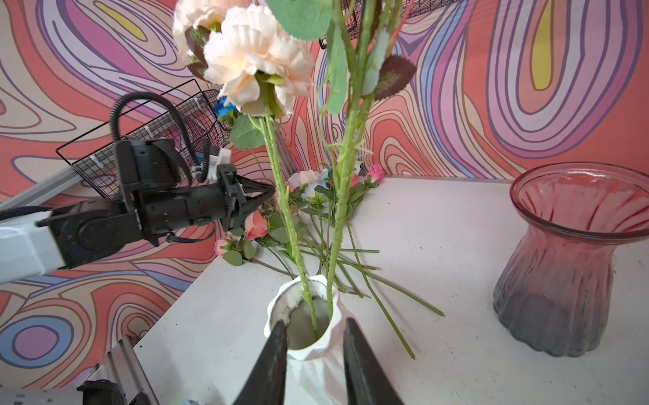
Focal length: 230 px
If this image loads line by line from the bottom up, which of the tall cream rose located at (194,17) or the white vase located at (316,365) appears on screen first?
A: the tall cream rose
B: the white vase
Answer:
B
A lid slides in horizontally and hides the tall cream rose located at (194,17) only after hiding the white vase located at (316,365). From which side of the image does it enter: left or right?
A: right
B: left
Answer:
A
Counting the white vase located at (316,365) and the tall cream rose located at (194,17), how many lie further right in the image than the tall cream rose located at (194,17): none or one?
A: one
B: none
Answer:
A
